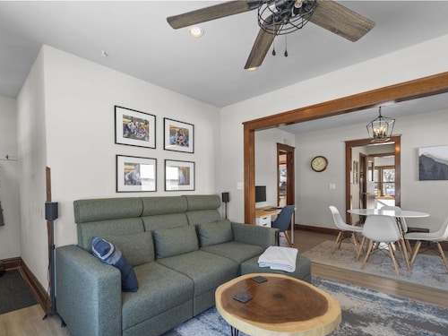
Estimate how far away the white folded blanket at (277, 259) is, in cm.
232.0
